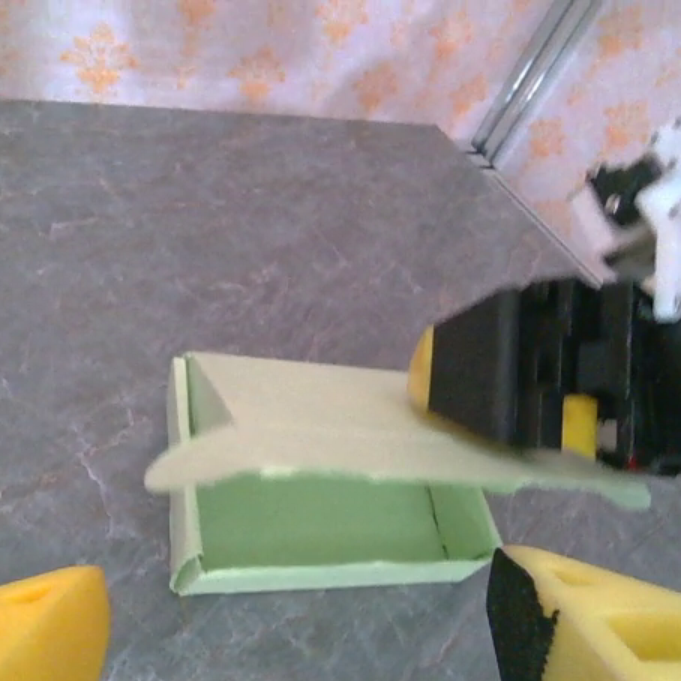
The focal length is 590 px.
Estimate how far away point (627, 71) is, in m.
0.608
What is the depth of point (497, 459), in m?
0.203
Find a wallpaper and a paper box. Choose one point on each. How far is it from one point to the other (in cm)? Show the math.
Wallpaper: pixel (651, 63), depth ≈ 58.7 cm
Paper box: pixel (291, 450), depth ≈ 18.6 cm
Offset in the image plane ≈ 48.9 cm
Depth offset = 58.7 - 18.6 = 40.1 cm
Straight-line distance = sqrt(offset in the image plane^2 + depth offset^2) = sqrt(48.9^2 + 40.1^2) = 63.2 cm
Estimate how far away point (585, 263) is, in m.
0.632
